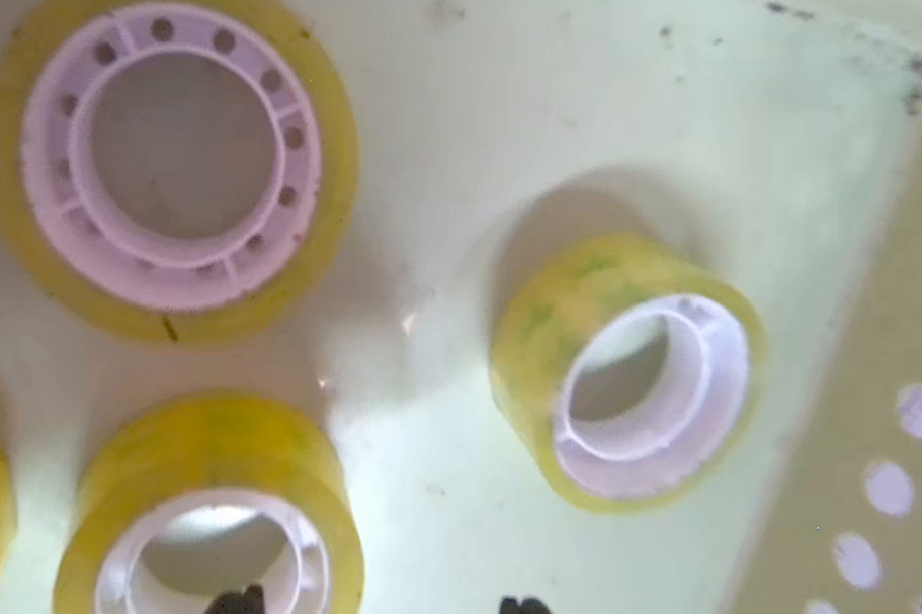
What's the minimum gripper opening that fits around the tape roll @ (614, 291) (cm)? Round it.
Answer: 5 cm
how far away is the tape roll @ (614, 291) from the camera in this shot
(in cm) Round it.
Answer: 11 cm
